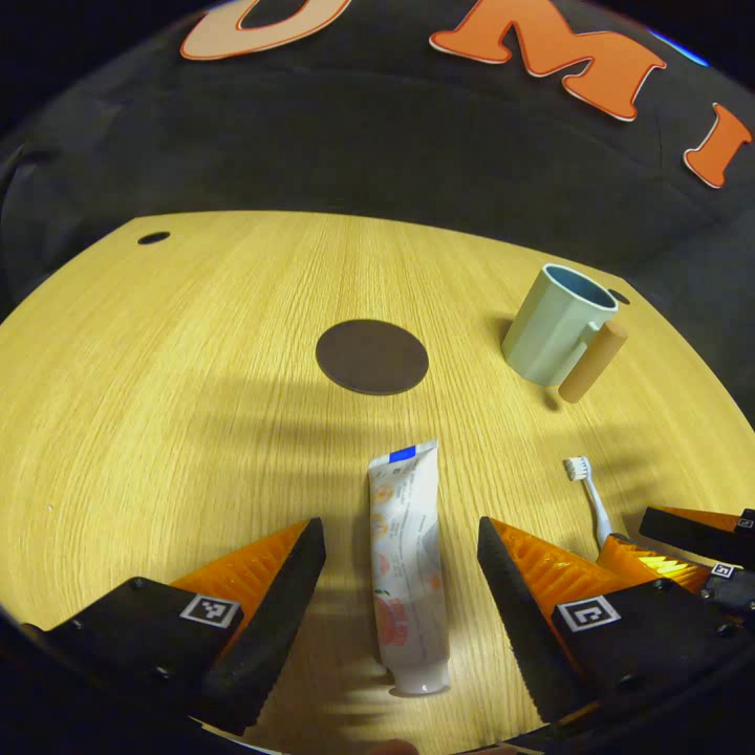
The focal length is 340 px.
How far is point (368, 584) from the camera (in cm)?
15.2
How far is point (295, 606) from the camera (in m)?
0.093
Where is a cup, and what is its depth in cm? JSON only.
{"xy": [559, 324], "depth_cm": 24.8}
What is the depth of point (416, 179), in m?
0.470
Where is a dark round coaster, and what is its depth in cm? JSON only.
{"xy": [370, 357], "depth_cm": 27.4}
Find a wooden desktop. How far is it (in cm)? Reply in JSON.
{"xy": [152, 398], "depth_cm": 19.8}
